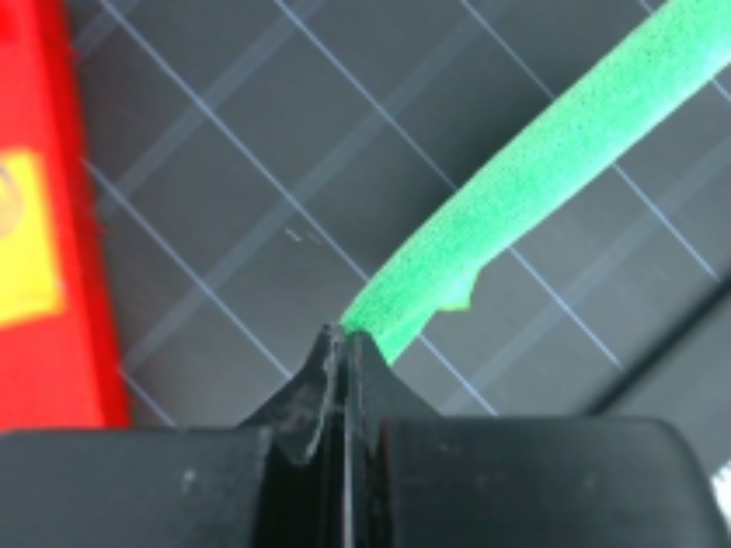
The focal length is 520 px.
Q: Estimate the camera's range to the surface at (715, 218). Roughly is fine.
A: 17 in
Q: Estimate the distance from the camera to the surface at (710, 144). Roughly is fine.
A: 17 in
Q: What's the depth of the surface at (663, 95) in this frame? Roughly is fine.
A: 6 in
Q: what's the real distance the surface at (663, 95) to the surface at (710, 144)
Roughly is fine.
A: 14 in
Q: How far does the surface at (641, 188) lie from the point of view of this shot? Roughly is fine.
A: 17 in
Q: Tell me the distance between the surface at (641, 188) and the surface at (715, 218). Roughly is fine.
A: 3 in
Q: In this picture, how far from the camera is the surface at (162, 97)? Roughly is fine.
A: 17 in
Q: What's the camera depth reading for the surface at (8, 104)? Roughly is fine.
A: 17 in
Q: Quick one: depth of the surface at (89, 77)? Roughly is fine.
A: 17 in
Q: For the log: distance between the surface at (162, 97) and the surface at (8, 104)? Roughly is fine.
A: 5 in
